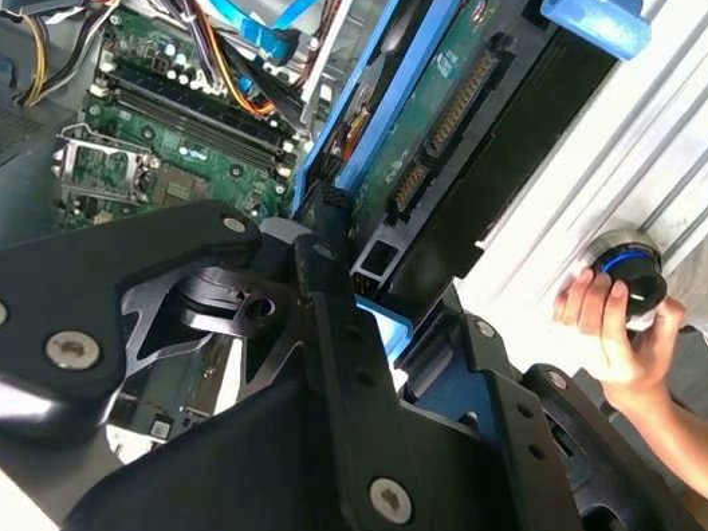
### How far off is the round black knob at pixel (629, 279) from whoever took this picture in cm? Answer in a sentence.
It's roughly 45.5 cm from the lens.

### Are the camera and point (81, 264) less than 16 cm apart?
yep

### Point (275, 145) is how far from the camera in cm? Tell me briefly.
Close to 41.5 cm.

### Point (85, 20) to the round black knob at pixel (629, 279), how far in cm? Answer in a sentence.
They're about 47.2 cm apart.

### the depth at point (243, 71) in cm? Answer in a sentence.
I'd estimate 34.8 cm.

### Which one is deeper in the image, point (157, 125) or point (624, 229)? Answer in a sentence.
Point (624, 229) is deeper.

